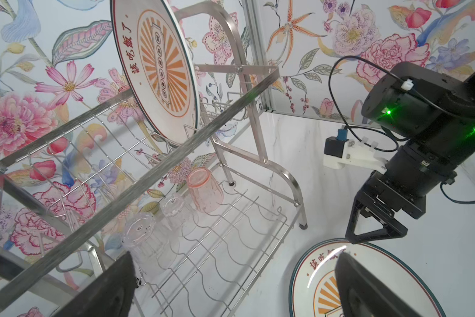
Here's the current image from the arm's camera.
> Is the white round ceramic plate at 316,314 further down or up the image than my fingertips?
Down
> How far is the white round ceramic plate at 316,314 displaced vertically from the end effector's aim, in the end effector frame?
Down by 281 mm
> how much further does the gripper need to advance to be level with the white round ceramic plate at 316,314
About 120 mm
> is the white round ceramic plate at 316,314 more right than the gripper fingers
Yep
